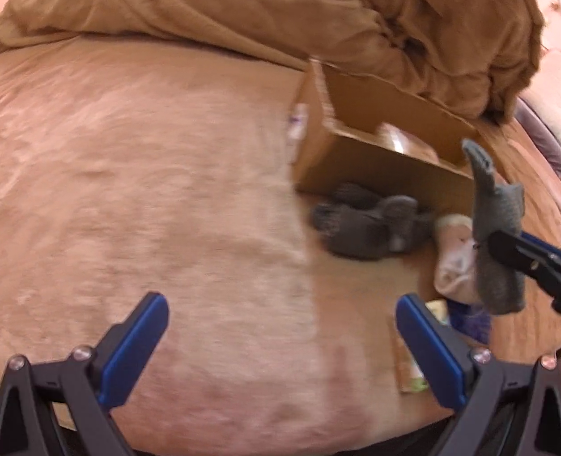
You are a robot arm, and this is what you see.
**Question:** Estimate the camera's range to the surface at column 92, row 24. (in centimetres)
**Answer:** 29 centimetres.

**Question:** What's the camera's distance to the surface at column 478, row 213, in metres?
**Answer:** 0.14 metres.

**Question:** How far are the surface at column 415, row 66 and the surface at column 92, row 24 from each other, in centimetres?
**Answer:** 58 centimetres.

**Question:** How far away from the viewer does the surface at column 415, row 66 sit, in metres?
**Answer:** 0.39 metres.

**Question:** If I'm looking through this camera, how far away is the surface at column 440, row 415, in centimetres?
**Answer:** 16 centimetres.

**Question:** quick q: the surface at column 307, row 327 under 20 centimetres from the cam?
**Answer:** Yes.

